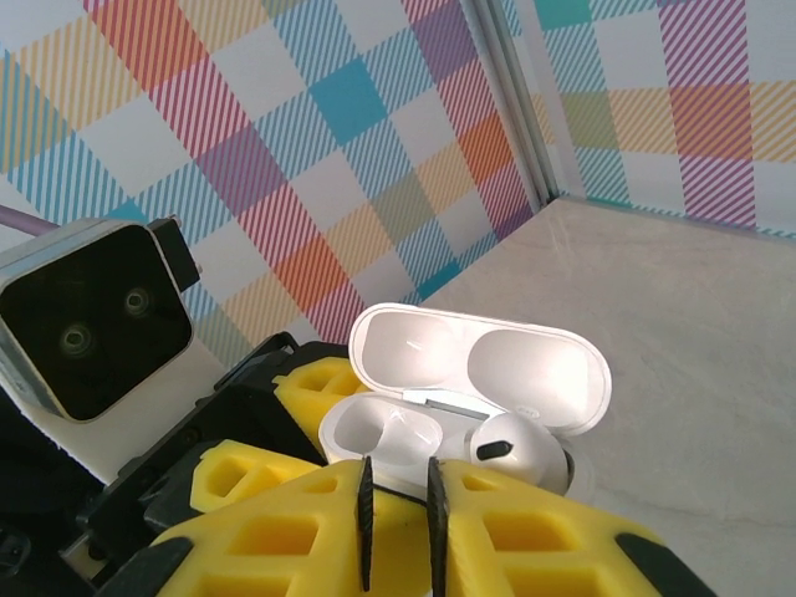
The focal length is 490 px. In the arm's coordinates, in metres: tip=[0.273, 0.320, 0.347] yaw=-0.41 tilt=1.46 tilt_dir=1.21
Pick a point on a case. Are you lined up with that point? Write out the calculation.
Case: at (411, 429)
Where the gripper would land if lowered vertically: (411, 500)
Gap right in the image ≈ 0.001 m
Gap up in the image ≈ 0.017 m
Image right, in the arm's axes = (cos(yaw), sin(yaw)) = (cos(-0.41), sin(-0.41)) = (0.917, -0.399)
Image up, in the arm's axes = (-sin(yaw), cos(yaw)) = (0.399, 0.917)
Move = gap right · image right + gap up · image up = 0.001 · (0.917, -0.399) + 0.017 · (0.399, 0.917) = (0.008, 0.015) m
New position = tip + move = (0.273, 0.320) + (0.008, 0.015) = (0.281, 0.335) m
Length of the move = √(0.008² + 0.015²) = 0.017 m
Lined up (within 0.02 m)? 0.017 < 0.02, so yes
